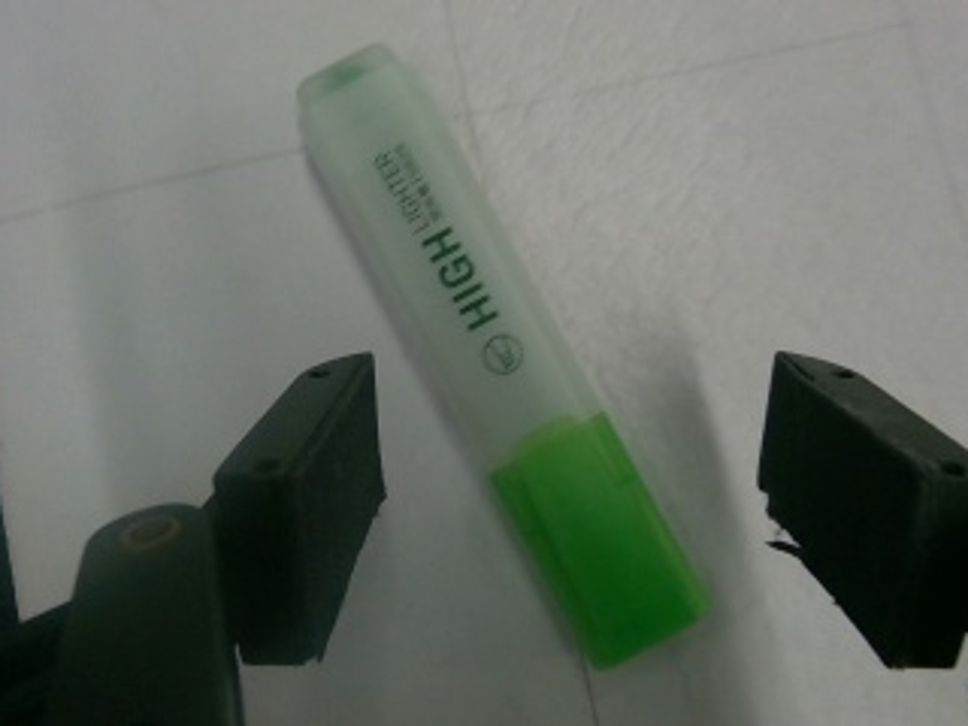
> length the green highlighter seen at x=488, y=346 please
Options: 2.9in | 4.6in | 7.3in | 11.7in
4.6in
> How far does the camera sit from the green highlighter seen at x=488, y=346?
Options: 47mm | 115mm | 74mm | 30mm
115mm
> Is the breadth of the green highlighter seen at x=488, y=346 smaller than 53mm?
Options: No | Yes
Yes
